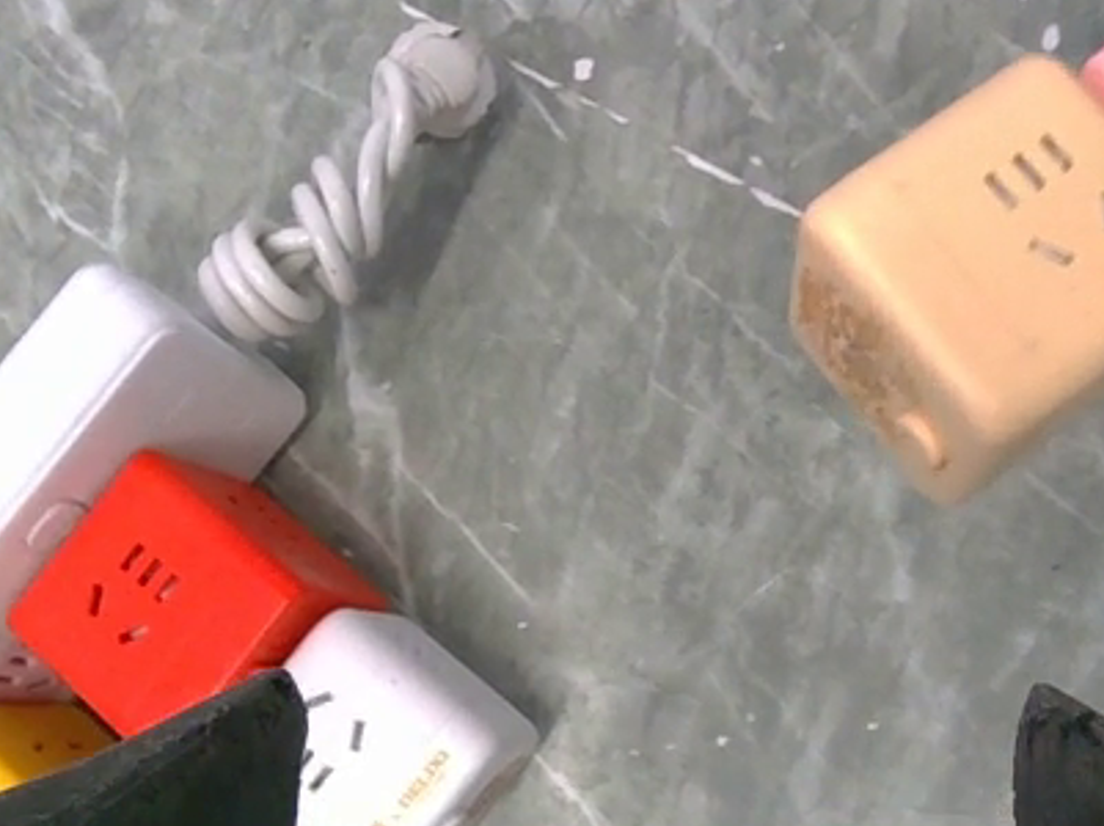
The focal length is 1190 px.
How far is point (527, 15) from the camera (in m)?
0.367
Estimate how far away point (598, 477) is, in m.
0.358
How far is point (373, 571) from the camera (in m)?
0.359
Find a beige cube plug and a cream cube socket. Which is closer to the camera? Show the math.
Beige cube plug: pixel (1014, 257), depth ~ 20.6 cm
Cream cube socket: pixel (414, 736), depth ~ 29.7 cm
Compare the depths: 20.6 < 29.7
Closer to the camera: beige cube plug
